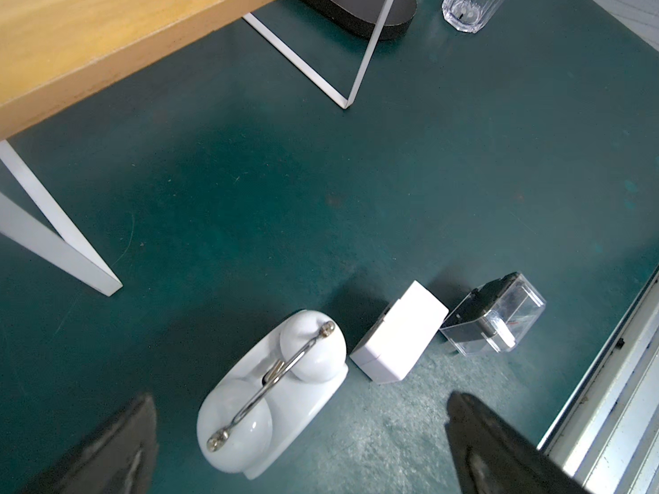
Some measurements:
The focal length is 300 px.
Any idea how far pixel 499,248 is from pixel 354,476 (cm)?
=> 23.6
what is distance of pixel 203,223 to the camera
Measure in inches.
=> 10.0
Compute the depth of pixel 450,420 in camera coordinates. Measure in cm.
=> 10.1
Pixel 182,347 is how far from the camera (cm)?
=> 22.0
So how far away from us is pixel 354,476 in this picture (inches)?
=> 8.7
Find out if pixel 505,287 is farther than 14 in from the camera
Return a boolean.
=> False
